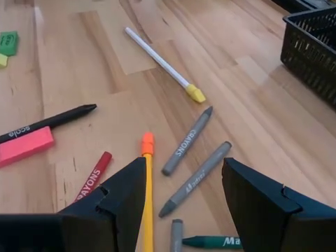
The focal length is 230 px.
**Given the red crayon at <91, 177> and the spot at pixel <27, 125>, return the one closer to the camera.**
the red crayon at <91, 177>

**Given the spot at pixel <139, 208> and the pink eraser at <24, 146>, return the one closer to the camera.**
the spot at pixel <139, 208>

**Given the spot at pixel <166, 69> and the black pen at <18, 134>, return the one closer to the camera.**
the black pen at <18, 134>

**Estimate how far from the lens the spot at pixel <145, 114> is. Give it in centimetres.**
roughly 23.1 cm

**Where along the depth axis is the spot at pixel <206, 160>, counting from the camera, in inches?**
roughly 7.7 in

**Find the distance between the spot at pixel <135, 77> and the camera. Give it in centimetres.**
roughly 26.7 cm

